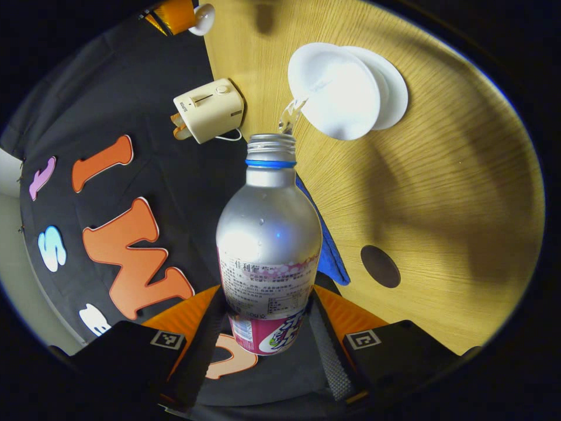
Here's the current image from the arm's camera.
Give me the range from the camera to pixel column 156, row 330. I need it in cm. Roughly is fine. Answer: Approx. 6 centimetres.
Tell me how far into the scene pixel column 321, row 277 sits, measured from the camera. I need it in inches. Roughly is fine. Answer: Approx. 20 inches.
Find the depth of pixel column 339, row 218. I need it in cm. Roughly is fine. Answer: Approx. 30 centimetres.
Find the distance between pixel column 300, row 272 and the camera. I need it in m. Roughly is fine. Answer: Approx. 0.09 metres.
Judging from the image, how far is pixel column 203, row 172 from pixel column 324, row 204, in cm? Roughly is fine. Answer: Approx. 38 centimetres.
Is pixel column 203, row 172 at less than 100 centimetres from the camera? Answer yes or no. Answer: Yes.
